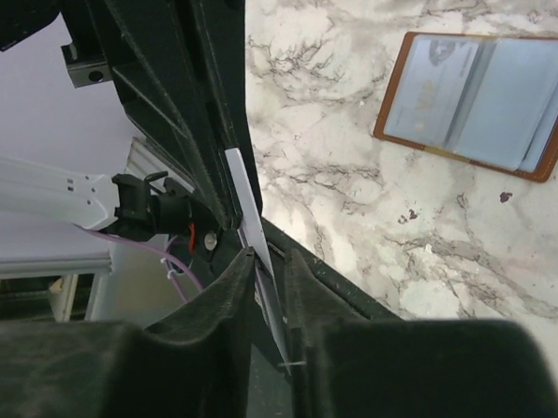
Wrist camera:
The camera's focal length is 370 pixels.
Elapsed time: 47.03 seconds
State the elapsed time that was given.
The elapsed time given is 47.03 seconds.

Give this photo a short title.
Robot grippers over a marbled tabletop

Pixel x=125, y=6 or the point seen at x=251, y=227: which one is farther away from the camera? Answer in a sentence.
The more distant is the point seen at x=251, y=227.

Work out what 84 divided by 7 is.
84 divided by 7 is 12.

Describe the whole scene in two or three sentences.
A black mechanical gripper reaches in from the upper left beside a thin white strip, over a surface with a marble pattern. A brown-edged tray or board with pale blue-grey panels lies at the upper right, and a white and black robot arm with a purple cable is at the left. Dark, blurry shapes fill the bottom edge.

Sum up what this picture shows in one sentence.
The picture shows black gripper parts and a thin white strip above a marble-patterned surface, with a pale panelled object with a brown edge on it and another robot arm off to the left.

